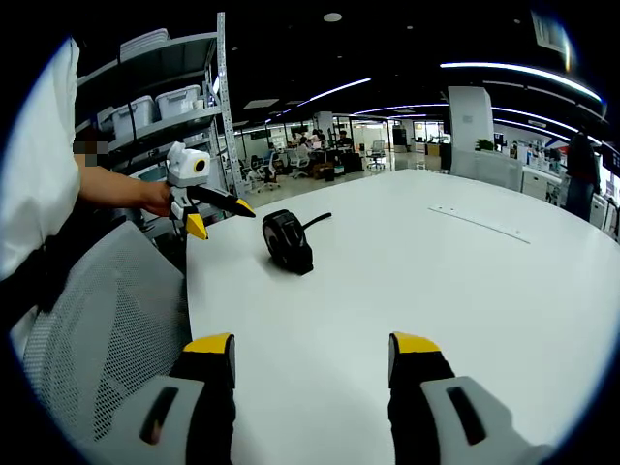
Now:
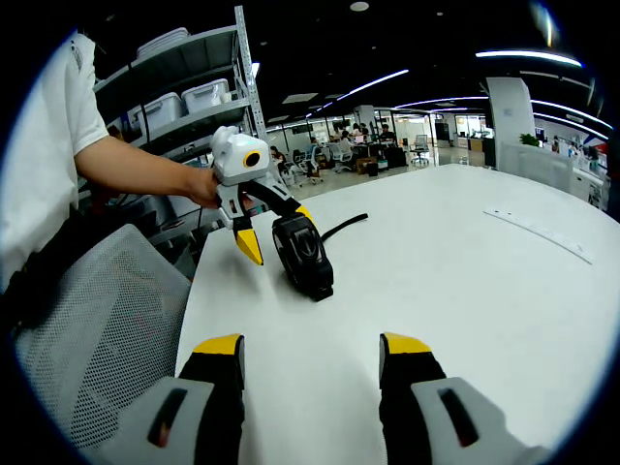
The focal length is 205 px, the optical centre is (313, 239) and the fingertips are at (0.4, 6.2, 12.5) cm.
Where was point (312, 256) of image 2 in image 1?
[298, 241]
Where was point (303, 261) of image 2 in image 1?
[292, 244]
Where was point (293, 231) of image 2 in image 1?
[283, 222]
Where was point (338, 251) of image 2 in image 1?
[311, 242]
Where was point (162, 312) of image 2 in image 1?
[165, 301]
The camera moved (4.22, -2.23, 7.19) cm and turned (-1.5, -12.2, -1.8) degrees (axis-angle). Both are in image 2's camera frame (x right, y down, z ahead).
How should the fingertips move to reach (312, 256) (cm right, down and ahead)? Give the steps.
Match in image 1: (298, 241)
Lens distortion: small
Without the rotation = (298, 241) rotated by (1.5, 12.2, 1.8) degrees = (342, 236)
Disparity in x = 342 − 312 = 30 px
Pixels from centre = 342 − 313 = 29 px
Depth = (focal length × move right − pixels from centre × move ahead) / disparity = (205 × 4.22 − 29 × 7.19) / 30 = (865.1 − 208.51) / 30 = 656.59 / 30 = 21.9 cm
Right of the camera = (x − centre x) × depth / focal length = (312 − 313) × 21.9 / 205 = -0.1 cm
Down from the camera = (y − centre y) × depth / focal length = (256 − 239) × 21.9 / 205 = 1.8 cm
From the fingertips = (right, down, depth) − fingertips = (-0.1, 1.8, 21.9) − (0.4, 6.2, 12.5) = (-0.5, -4.4, 9.4) cm
Between the fingers? no
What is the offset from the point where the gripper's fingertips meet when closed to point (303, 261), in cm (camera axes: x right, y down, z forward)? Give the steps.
Match in image 1: (292, 244)
Lens distortion: small
Without the rotation = (292, 244) rotated by (1.5, 12.2, 1.8) degrees = (336, 239)
Disparity in x = 336 − 303 = 33 px
Pixels from centre = 336 − 313 = 23 px
Depth = (focal length × move right − pixels from centre × move ahead) / disparity = (205 × 4.22 − 23 × 7.19) / 33 = (865.1 − 165.37) / 33 = 699.73 / 33 = 21.2 cm
Right of the camera = (x − centre x) × depth / focal length = (303 − 313) × 21.2 / 205 = -1.0 cm
Down from the camera = (y − centre y) × depth / focal length = (261 − 239) × 21.2 / 205 = 2.3 cm
From the fingertips = (right, down, depth) − fingertips = (-1.0, 2.3, 21.2) − (0.4, 6.2, 12.5) = (-1.4, -3.9, 8.7) cm
Between the fingers? no
